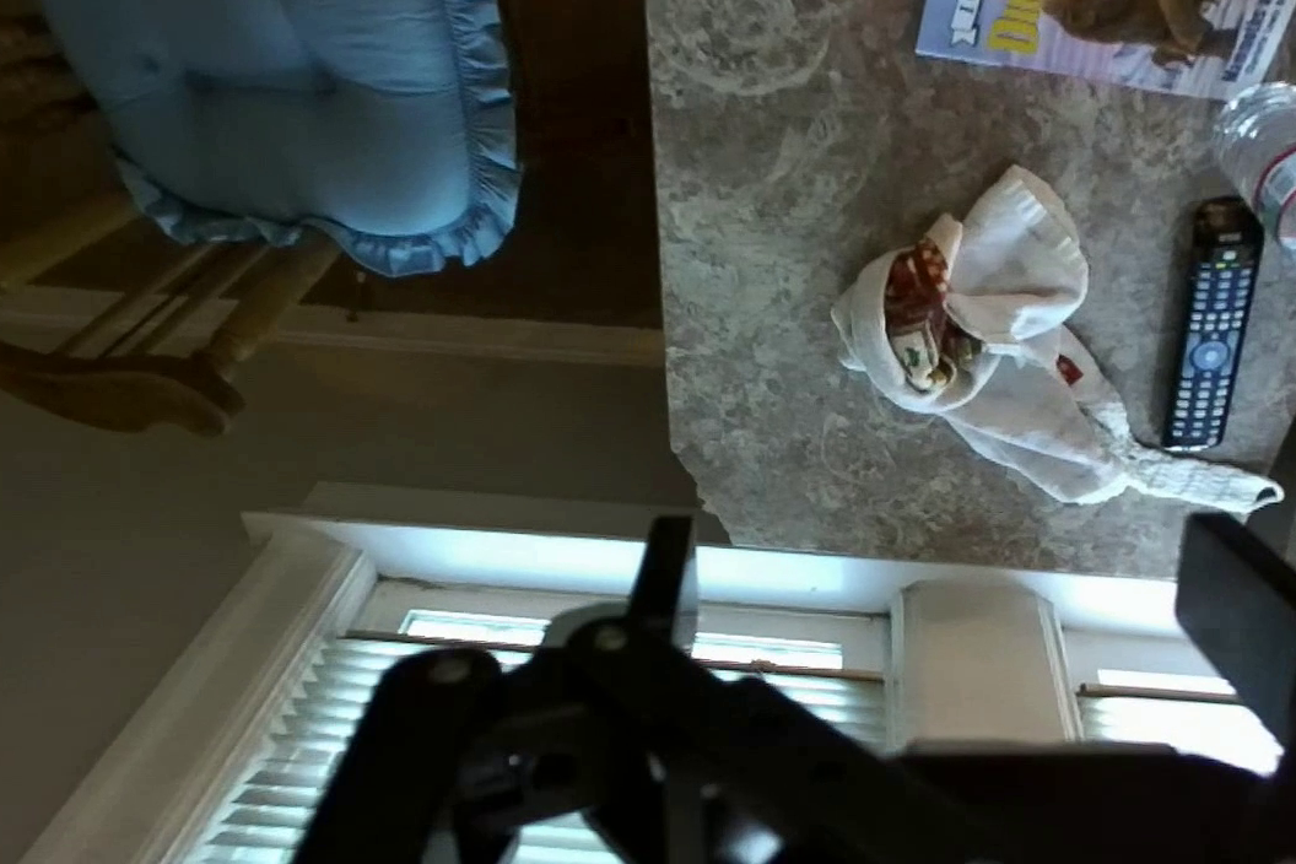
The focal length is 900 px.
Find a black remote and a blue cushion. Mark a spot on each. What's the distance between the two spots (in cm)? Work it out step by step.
Black remote: pixel (1209, 330), depth ~ 68.2 cm
Blue cushion: pixel (301, 103), depth ~ 79.1 cm
Offset across the image ~ 77.4 cm
Depth offset = 79.1 - 68.2 = 10.9 cm
Straight-line distance = sqrt(offset across the image**2 + depth offset**2) = sqrt(77.4**2 + 10.9**2) = 78.2 cm
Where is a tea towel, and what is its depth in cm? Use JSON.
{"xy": [1020, 268], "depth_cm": 65.4}
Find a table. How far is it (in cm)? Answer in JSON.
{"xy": [768, 203], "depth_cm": 67.9}
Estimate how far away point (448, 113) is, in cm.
77.4
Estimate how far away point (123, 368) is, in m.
0.694
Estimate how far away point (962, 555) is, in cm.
88.4
